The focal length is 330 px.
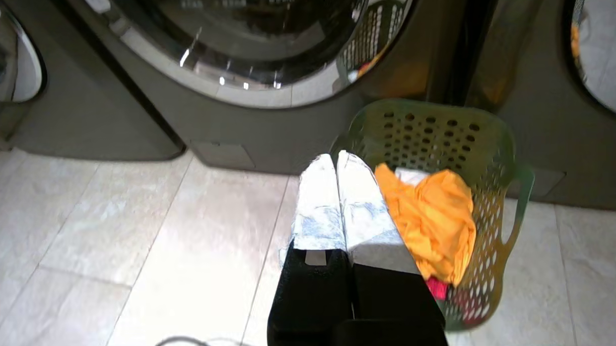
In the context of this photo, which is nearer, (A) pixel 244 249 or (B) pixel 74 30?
(B) pixel 74 30

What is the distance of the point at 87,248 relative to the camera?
0.922m

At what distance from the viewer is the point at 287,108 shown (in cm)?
68.4

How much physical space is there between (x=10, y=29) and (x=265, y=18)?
53.2 centimetres

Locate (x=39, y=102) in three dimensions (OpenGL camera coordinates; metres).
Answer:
(-0.694, 0.182, -0.831)

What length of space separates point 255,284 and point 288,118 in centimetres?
40.5

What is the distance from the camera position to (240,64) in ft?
1.987

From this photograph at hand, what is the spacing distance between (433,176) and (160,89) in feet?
2.022

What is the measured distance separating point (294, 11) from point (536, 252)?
71.1cm

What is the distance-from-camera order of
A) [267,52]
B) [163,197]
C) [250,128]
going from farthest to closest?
[163,197] → [250,128] → [267,52]

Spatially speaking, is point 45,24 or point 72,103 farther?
point 72,103

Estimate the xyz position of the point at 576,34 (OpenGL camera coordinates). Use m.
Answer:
(0.339, 0.175, -0.408)

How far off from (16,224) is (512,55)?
137.2cm

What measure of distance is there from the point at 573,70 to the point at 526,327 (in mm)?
500

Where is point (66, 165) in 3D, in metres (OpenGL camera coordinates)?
(-0.828, 0.027, -1.102)

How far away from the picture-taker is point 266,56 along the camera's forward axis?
0.576 meters

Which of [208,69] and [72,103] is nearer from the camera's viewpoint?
[208,69]

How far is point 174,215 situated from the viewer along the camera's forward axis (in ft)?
3.044

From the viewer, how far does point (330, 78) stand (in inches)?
23.20

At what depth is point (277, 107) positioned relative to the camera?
26.90 inches

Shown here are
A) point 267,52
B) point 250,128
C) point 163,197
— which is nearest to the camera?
point 267,52

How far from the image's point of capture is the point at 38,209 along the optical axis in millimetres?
1024

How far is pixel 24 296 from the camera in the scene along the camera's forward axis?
87.7 centimetres
